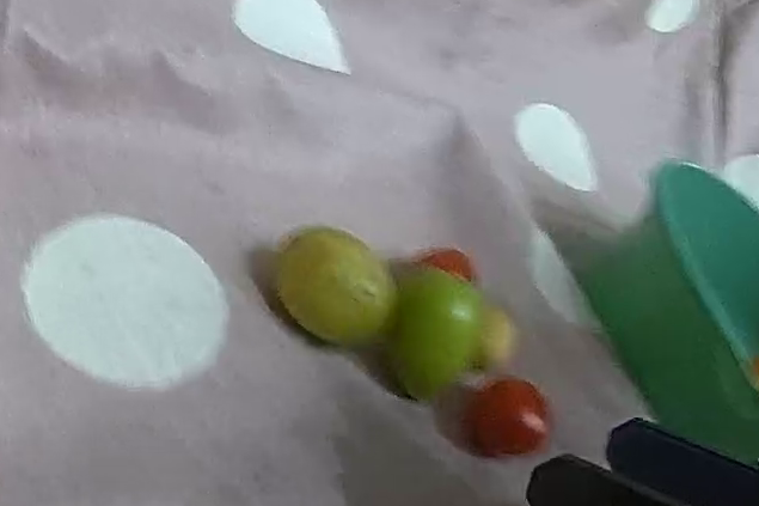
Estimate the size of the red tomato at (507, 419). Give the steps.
True size ≈ 2.7 cm
Edges: (504, 378), (510, 456)
Size in the image = √((510 - 504)² + (456 - 378)²) = 78 px
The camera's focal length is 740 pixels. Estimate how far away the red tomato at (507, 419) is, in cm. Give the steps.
Depth = focal length · true size / size in the image = 740 · 2.7 / 78 = 25.6 cm
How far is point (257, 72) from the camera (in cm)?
28.7
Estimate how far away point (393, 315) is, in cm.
24.4
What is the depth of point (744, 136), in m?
0.482
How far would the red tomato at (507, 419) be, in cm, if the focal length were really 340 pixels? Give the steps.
Depth = focal length · true size / size in the image = 340 · 2.7 / 78 = 11.8 cm
